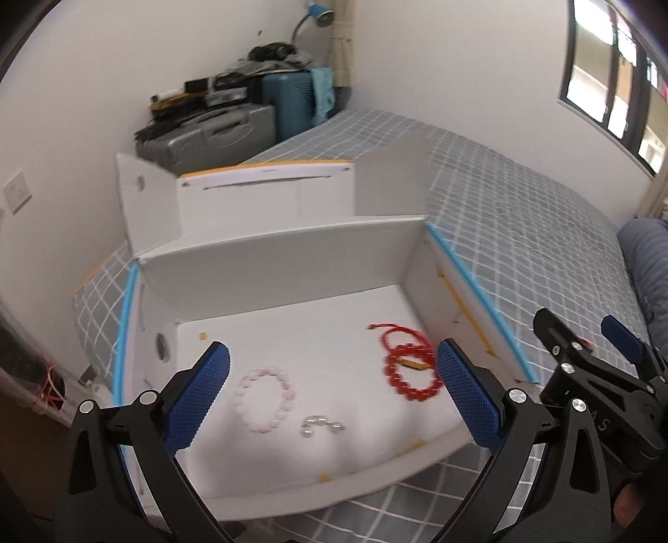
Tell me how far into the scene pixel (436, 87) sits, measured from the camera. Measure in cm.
86.1 centimeters.
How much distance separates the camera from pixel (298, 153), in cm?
75.1 centimeters.
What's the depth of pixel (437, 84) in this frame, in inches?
33.3 inches.
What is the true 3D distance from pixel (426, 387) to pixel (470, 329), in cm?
8.9 centimeters.
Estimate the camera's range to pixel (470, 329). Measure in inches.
9.6 inches.
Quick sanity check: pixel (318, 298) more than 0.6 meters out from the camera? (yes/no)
No.
